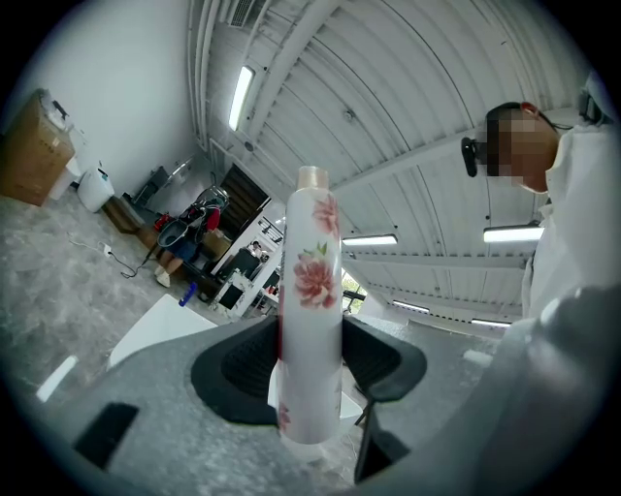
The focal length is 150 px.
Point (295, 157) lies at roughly 236 cm from the camera.
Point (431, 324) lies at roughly 418 cm from the camera.
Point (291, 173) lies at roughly 279 cm from the camera.
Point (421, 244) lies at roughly 227 cm from the camera.
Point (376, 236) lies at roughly 238 cm from the camera.
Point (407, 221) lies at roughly 211 cm from the camera.
